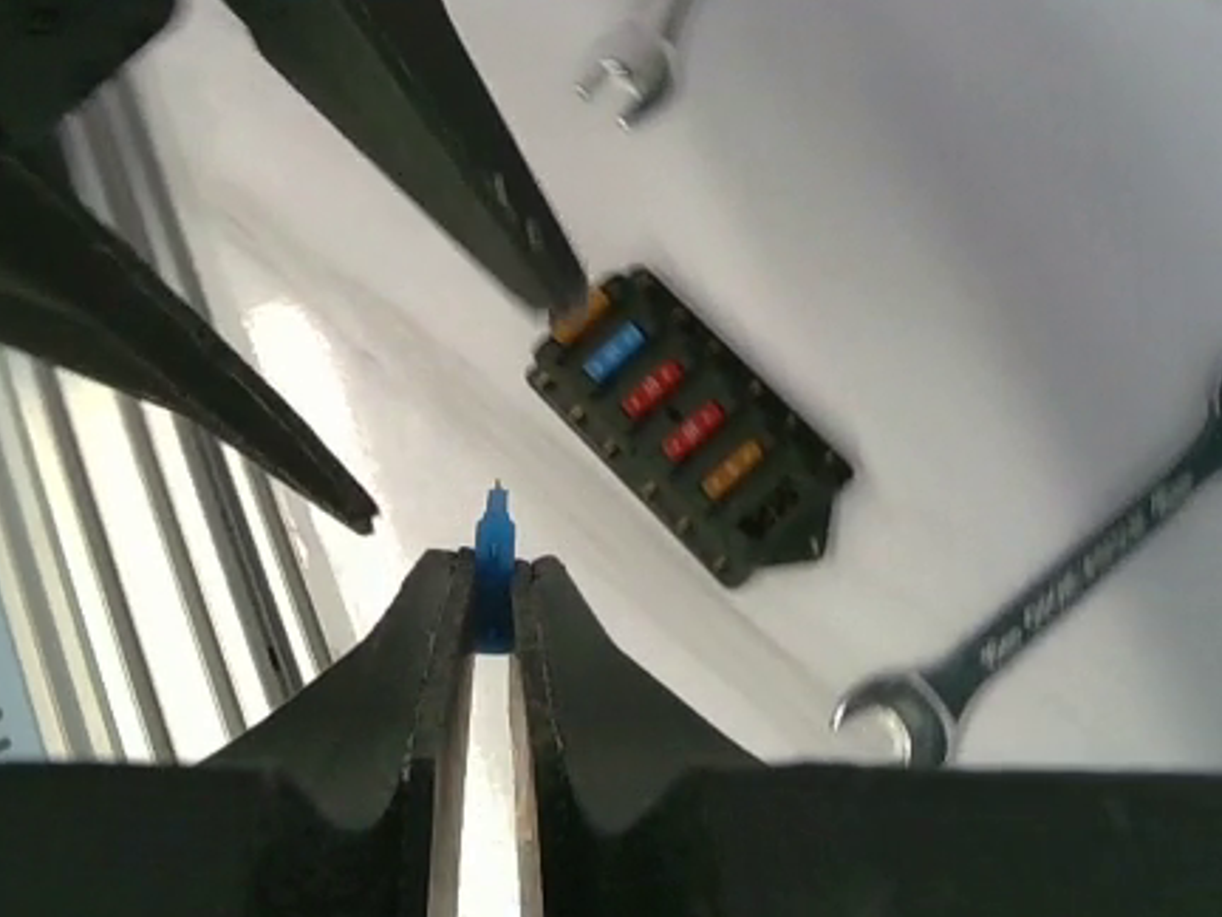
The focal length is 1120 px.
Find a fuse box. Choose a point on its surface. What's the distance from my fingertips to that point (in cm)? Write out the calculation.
Where the fingertips would meet: pixel (469, 575), depth ≈ 14.9 cm
Fuse box: pixel (725, 462), depth ≈ 31.1 cm
Ahead = object depth − fingertip depth = 31.1 − 14.9 = 16.2 cm
Right of the fingertips ≈ 6.5 cm
Down from the fingertips ≈ -1.2 cm
Total distance = √(ahead² + right² + down²) = √(16.2² + 6.5² + (-1.2)²) = 17.5 cm
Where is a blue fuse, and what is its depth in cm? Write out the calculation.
Position in the image: (626, 341)
Edges: (590, 378), (640, 328)
Size in the image = √((640 − 590)² + (378 − 328)²) = 71 px
True size ≈ 2.0 cm
Depth = focal length × true size / size in the image = 1120 × 2.0 / 71 = 31.5 cm
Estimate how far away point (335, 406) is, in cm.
38.4
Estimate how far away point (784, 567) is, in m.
0.34
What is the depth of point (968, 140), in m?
0.34
